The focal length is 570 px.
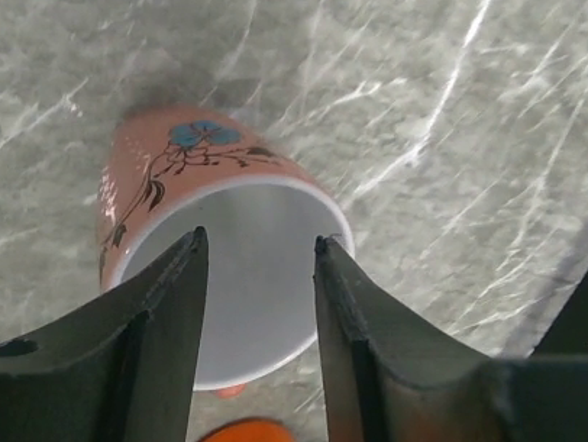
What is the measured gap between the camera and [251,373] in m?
0.200

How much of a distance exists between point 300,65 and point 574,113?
0.650 feet

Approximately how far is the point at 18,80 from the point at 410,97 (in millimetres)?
189

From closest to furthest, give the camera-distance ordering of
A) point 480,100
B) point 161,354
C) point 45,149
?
1. point 161,354
2. point 45,149
3. point 480,100

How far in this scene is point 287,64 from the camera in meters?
0.259

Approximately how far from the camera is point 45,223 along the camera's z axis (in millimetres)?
251

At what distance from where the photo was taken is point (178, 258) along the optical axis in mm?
121

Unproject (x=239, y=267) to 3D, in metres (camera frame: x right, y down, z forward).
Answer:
(-0.022, 0.018, 0.226)

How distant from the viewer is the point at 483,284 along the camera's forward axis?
40.6 centimetres

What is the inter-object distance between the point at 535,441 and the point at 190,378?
0.345 ft

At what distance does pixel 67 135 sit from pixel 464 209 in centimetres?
23.9

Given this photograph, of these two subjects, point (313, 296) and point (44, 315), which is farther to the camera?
point (44, 315)

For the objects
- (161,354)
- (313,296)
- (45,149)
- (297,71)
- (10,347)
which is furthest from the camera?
(297,71)

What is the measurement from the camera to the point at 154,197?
0.160 metres

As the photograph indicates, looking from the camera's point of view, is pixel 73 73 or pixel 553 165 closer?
pixel 73 73

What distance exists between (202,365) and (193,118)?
0.297 ft

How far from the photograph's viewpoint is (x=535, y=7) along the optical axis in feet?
0.988

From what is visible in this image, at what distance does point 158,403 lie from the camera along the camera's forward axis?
9.8 cm

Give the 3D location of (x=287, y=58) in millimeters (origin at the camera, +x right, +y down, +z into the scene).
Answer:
(-3, -75, 258)

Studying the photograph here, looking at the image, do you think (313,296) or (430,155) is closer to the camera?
(313,296)

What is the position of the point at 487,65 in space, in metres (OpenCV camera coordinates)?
(0.106, -0.085, 0.308)

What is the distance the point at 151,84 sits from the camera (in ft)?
0.781

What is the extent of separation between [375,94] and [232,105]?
0.253 ft
